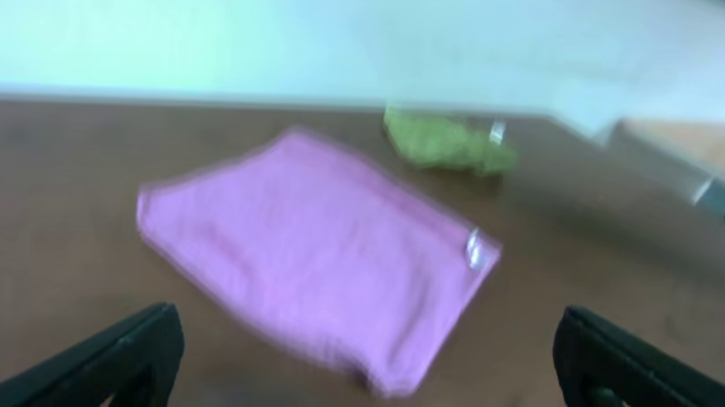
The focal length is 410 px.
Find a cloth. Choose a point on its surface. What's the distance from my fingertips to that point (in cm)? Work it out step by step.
Where the fingertips would meet: pixel (360, 325), depth ≈ 9.5 cm
Cloth: pixel (346, 268), depth ≈ 39.1 cm
Ahead = object depth - fingertip depth = 39.1 - 9.5 = 29.6 cm
Right of the fingertips ≈ -1.7 cm
Down from the fingertips ≈ 4.9 cm
Total distance = √(ahead² + right² + down²) = √(29.6² + (-1.7)² + 4.9²) = 30.1 cm
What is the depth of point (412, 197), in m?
0.531
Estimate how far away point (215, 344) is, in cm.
29.3
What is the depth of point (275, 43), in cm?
62.0
